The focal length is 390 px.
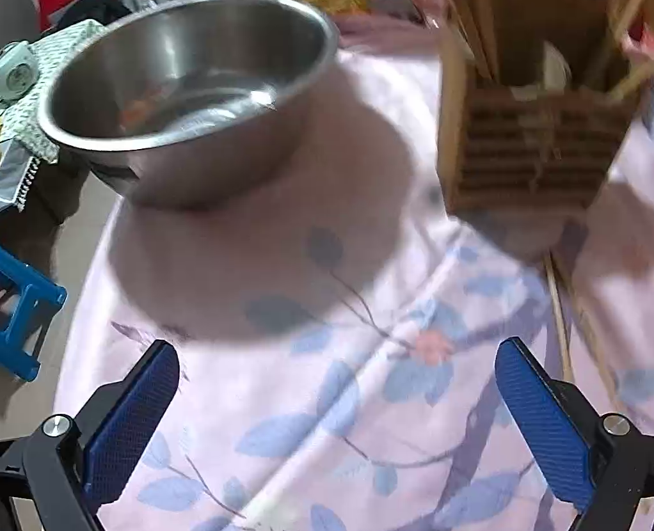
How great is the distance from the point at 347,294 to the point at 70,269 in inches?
55.56

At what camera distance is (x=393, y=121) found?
372 mm

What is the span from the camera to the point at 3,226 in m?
1.349

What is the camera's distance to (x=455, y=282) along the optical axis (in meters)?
0.272

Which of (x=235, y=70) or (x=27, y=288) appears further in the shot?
(x=27, y=288)

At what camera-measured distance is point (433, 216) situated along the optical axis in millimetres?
304

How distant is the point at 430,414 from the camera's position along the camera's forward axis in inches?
8.89

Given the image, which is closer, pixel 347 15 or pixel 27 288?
pixel 347 15

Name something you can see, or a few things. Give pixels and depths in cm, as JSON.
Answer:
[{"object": "steel bowl", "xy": [190, 85], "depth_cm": 39.8}, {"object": "holder", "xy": [529, 142], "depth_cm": 23.8}, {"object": "loose chopsticks", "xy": [558, 309], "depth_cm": 24.7}]

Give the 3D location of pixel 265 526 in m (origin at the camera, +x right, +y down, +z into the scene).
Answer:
(-0.037, 0.157, 0.197)

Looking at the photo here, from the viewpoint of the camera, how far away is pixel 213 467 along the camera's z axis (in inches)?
8.62

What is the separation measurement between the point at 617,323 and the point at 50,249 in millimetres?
1755

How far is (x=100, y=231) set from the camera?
4.465 ft

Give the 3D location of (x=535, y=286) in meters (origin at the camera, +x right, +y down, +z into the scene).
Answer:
(0.153, 0.018, 0.262)

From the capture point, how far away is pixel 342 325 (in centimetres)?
26.5

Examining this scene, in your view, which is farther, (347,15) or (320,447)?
(347,15)

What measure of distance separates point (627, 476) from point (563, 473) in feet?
0.065

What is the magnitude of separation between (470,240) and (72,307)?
4.510 feet
